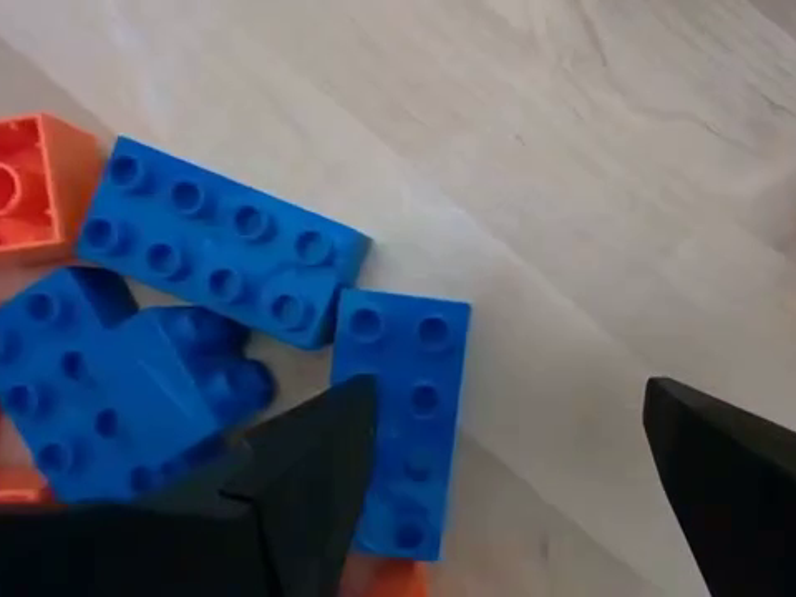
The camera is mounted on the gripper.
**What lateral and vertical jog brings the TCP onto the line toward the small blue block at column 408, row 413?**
left: 25 mm, down: 15 mm

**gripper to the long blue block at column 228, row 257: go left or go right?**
left

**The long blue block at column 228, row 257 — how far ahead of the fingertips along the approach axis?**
32 mm

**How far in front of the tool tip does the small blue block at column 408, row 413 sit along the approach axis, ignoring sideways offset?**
15 mm

